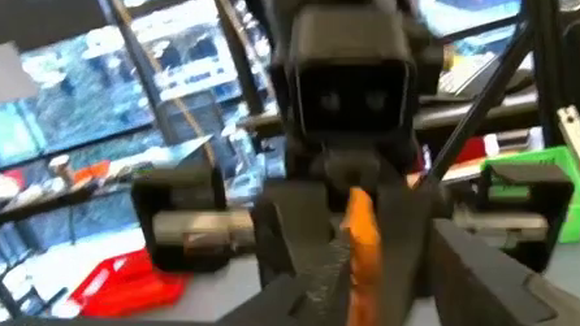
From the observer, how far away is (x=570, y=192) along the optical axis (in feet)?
0.53

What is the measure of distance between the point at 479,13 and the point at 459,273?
3522 millimetres

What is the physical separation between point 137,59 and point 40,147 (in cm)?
102.9

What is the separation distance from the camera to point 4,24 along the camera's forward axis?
3200 mm

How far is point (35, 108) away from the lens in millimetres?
3395

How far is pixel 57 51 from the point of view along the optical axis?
3.28 m

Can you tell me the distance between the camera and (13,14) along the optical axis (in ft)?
10.45

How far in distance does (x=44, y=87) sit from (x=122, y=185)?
1809 millimetres

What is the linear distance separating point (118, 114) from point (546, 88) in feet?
10.84

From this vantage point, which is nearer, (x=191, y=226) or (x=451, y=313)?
(x=451, y=313)

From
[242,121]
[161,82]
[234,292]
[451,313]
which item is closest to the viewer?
[451,313]

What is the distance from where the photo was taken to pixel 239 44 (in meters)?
1.13

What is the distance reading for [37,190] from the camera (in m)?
2.32

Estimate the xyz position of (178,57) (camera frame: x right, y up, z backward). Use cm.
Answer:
(-81.8, 78.7, -327.9)

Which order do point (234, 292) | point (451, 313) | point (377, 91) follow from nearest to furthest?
point (451, 313) → point (377, 91) → point (234, 292)

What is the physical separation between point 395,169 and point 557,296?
0.423ft

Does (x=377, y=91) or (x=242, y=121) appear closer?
(x=377, y=91)

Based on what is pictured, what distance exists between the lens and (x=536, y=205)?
0.558 ft

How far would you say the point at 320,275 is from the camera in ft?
0.25

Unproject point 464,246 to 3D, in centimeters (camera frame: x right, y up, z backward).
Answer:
(3.6, -1.7, -8.3)

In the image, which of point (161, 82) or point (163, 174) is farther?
point (161, 82)

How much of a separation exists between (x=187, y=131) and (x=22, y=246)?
1581 mm

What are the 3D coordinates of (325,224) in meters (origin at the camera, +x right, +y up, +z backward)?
(0.014, -0.023, -0.159)
